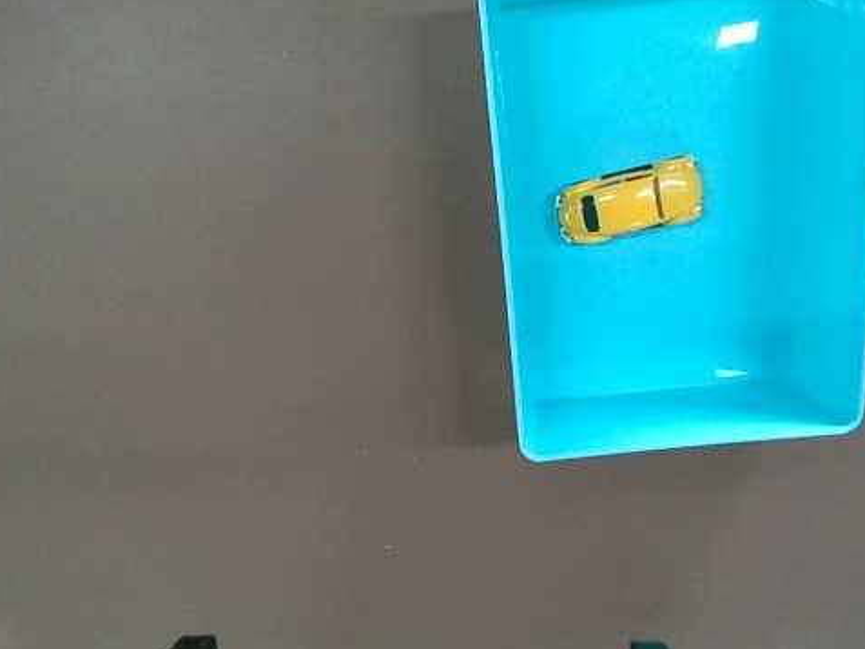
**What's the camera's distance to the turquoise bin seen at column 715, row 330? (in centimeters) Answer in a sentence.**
The distance from the camera to the turquoise bin seen at column 715, row 330 is 56.9cm.

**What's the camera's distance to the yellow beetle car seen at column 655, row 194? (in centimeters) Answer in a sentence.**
The distance from the camera to the yellow beetle car seen at column 655, row 194 is 50.3cm.

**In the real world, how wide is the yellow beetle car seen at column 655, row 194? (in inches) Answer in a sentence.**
The yellow beetle car seen at column 655, row 194 is roughly 1.7in across.

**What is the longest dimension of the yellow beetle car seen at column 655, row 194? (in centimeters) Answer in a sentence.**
In real life, the yellow beetle car seen at column 655, row 194 is about 10.6cm long.

